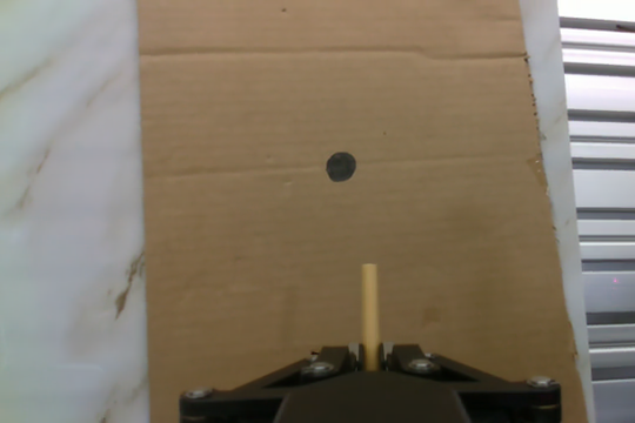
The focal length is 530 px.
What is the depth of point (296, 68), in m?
0.386
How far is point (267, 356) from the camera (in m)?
0.348
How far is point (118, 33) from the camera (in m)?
0.374
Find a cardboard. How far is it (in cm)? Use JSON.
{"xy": [286, 82], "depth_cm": 38.3}
